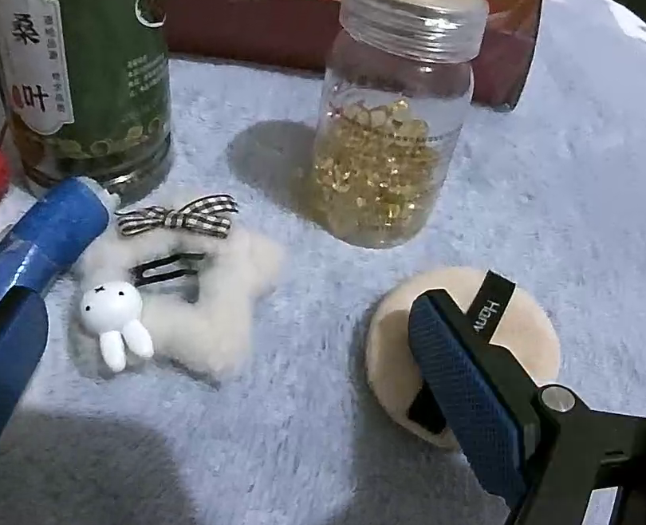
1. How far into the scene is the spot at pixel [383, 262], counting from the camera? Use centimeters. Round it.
15 centimeters
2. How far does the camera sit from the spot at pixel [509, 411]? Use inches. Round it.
3 inches
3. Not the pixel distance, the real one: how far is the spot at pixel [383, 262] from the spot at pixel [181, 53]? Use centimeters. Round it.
14 centimeters
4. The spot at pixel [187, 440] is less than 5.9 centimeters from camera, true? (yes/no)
no
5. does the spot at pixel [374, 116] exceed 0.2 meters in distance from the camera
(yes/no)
no
